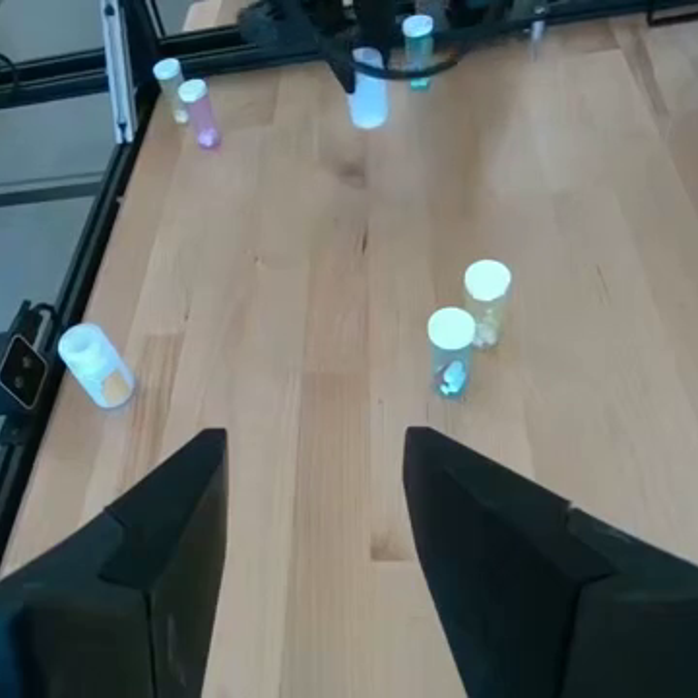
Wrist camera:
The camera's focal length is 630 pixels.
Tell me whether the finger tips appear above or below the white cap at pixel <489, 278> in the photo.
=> Below
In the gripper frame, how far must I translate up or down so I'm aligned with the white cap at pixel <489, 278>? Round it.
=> Down by 4 cm
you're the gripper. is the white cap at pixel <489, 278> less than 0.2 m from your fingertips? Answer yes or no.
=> No
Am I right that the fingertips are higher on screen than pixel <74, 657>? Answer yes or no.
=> Yes
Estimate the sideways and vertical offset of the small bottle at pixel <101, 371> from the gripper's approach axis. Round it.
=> Left by 13 cm, then down by 11 cm
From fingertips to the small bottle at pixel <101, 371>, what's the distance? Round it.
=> roughly 35 cm
